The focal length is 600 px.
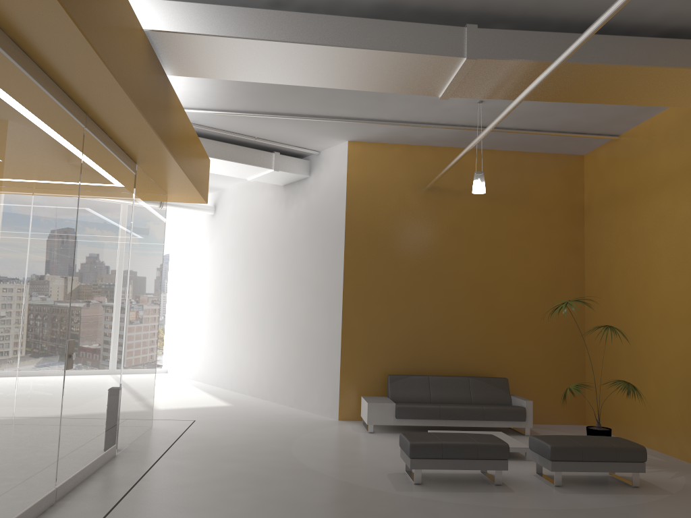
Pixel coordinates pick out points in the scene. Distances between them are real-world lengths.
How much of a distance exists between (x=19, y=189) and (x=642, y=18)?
219 inches

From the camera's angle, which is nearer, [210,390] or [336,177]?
[336,177]

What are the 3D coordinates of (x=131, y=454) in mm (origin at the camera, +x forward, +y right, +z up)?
(6674, -2382, -2179)

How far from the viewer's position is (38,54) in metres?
4.04

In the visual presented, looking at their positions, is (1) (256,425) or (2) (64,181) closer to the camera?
(2) (64,181)

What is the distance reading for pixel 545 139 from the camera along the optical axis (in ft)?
30.9

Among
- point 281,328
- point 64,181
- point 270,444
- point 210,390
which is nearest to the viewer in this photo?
point 64,181

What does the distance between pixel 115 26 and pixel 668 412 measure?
7595 millimetres

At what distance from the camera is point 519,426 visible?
28.1 feet

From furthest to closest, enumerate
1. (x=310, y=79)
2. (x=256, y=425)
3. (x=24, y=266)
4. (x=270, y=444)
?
1. (x=256, y=425)
2. (x=270, y=444)
3. (x=310, y=79)
4. (x=24, y=266)

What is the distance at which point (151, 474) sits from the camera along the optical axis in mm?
5864

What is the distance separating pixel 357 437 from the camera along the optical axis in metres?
8.08

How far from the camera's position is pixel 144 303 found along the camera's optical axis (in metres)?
7.59

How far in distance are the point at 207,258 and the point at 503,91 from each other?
9.61 m

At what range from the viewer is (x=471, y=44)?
5.50 m

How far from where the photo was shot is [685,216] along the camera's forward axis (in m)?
7.47

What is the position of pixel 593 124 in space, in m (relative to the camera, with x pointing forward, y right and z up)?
(8.64, 3.58, 1.94)

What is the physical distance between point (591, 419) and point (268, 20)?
7812 millimetres

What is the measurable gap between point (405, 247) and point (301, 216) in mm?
2175

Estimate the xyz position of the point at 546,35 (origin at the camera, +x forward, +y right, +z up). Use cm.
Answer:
(560, 189, 209)

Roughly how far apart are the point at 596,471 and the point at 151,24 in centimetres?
596

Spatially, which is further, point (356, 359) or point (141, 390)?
point (356, 359)

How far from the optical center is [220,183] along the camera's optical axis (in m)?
13.4
